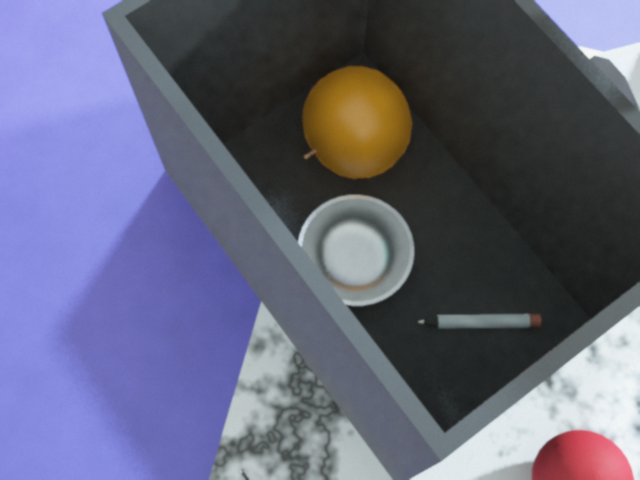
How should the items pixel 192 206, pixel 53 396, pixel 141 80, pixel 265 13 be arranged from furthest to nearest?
pixel 192 206 → pixel 53 396 → pixel 265 13 → pixel 141 80

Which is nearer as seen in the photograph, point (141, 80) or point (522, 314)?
point (141, 80)

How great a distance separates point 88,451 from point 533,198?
0.364m

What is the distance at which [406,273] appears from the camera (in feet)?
2.092

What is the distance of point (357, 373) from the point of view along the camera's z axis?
0.464 m

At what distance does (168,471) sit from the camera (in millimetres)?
616

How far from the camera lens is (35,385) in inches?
24.97

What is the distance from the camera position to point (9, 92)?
2.332ft

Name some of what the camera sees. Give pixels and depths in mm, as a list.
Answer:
- bowl [359, 247]: 663 mm

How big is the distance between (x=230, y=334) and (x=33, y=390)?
0.148 metres

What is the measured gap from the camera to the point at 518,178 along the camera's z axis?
0.614 metres

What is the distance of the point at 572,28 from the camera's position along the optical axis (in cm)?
73.5

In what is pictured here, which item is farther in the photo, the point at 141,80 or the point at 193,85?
the point at 193,85

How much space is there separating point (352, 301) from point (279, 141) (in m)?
0.150

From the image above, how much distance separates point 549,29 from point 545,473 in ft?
0.933

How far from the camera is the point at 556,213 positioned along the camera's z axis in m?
0.596

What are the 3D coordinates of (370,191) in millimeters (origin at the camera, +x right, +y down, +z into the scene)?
(40, -38, 682)

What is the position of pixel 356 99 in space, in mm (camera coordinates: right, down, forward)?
(26, -99, 615)
